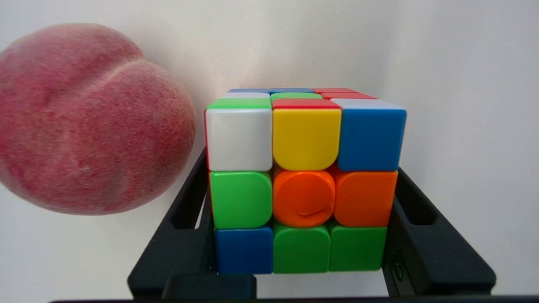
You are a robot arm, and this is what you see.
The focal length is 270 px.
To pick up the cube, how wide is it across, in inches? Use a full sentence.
To grasp the cube, the gripper must open about 0.8 inches.
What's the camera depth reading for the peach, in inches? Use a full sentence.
The estimated depth of the peach from the camera is 3.2 inches.
